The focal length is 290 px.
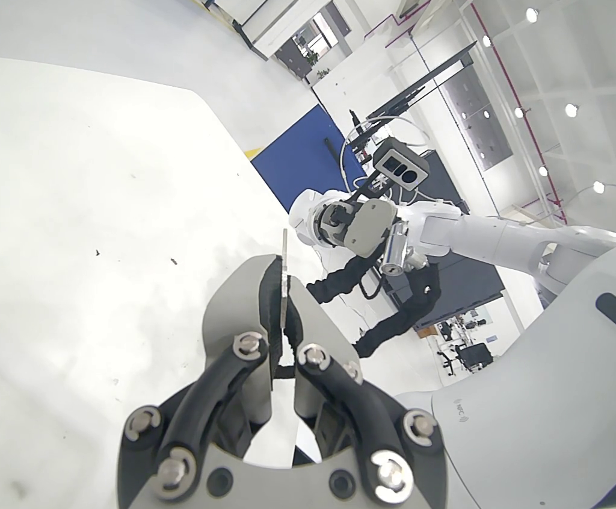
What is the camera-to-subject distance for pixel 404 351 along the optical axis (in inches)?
156.07

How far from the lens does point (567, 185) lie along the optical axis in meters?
5.495

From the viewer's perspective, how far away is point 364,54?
233.19 inches

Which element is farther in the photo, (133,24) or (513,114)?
(513,114)

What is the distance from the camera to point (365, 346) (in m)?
0.282

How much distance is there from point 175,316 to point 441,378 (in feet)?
18.269

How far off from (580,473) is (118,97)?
0.806 meters

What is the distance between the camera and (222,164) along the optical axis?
664 mm

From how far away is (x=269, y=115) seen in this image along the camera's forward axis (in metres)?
3.950

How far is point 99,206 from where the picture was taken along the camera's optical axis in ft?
1.004

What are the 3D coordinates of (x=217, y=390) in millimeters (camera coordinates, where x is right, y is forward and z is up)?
(-24, 73, -36)

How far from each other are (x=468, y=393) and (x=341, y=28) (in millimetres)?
7027

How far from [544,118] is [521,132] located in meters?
0.461

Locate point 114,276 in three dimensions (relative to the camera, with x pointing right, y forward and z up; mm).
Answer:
(-199, 276, -22)

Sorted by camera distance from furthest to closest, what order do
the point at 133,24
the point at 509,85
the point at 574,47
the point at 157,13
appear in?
1. the point at 509,85
2. the point at 574,47
3. the point at 157,13
4. the point at 133,24

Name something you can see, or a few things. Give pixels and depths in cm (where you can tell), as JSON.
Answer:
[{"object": "key", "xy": [284, 257]}, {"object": "keyhole", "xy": [393, 270], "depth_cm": 26.2}]

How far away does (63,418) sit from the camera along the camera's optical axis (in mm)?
176

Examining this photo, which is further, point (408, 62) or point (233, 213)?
point (408, 62)
